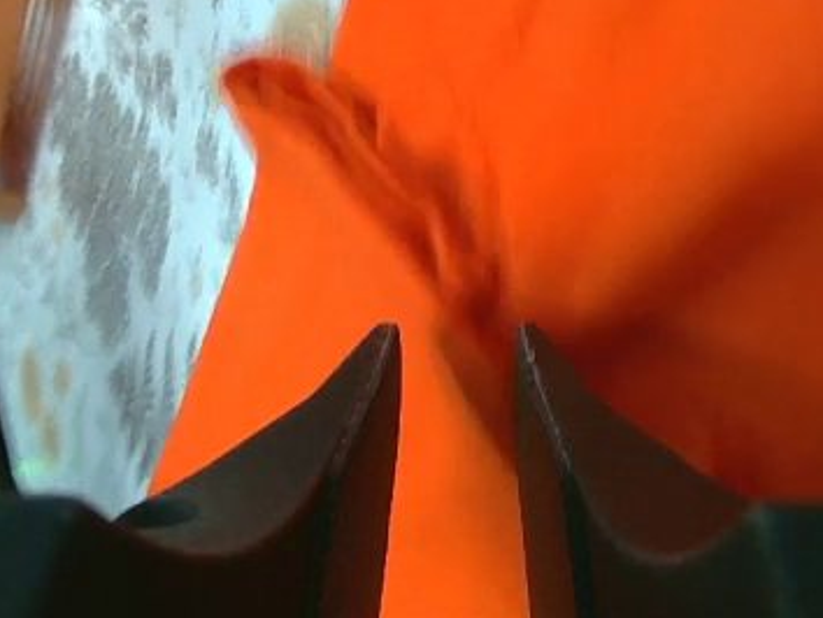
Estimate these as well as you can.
Q: how far do the fingers have to go forward to get to the cloth at column 770, row 59
No need to be exact. Tell me briefly.
A: 2 centimeters ahead.
Q: Check whether the end effector's approach axis comes within 4 centimeters of the cloth at column 770, row 59.
A: No.
